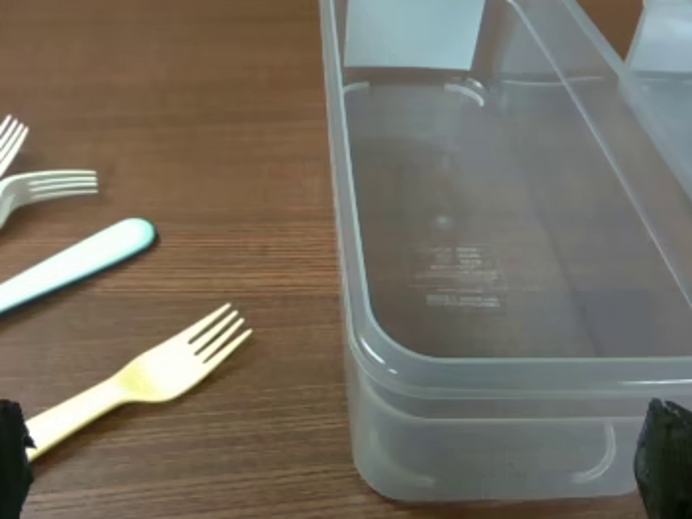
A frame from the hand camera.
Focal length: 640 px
Query: how far r the fingers from the container located at (x=551, y=299)
Give it in m.
Result: The fingertips are 0.238 m from the container located at (x=551, y=299).
